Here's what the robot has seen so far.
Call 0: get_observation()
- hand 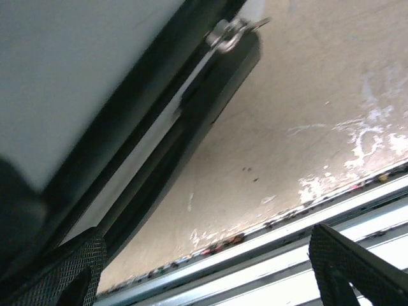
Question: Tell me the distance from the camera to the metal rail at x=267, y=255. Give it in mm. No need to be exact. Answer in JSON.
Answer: {"estimate_mm": 186}

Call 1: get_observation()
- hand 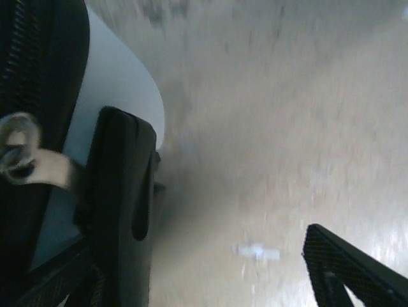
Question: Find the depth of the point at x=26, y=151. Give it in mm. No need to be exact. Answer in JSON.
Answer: {"estimate_mm": 65}

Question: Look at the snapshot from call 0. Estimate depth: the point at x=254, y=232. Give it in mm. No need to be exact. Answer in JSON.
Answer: {"estimate_mm": 185}

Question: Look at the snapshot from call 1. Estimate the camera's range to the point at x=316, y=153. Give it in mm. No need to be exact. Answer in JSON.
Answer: {"estimate_mm": 207}

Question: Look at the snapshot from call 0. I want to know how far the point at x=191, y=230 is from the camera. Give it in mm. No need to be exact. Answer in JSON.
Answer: {"estimate_mm": 195}

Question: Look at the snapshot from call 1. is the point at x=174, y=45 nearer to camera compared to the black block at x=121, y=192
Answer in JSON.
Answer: {"estimate": false}

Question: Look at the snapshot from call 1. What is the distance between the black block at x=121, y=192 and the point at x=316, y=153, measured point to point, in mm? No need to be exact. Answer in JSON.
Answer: {"estimate_mm": 175}

